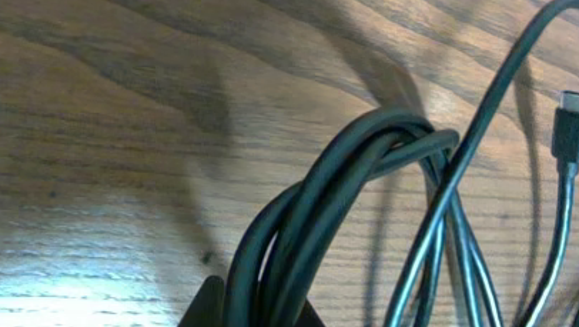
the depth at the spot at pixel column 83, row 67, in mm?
103 millimeters
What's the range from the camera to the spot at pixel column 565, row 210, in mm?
192 millimeters
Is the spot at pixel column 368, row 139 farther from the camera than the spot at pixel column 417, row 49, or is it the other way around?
the spot at pixel column 417, row 49
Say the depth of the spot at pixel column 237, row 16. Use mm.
118 millimeters
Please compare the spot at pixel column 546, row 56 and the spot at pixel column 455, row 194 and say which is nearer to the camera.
the spot at pixel column 455, row 194
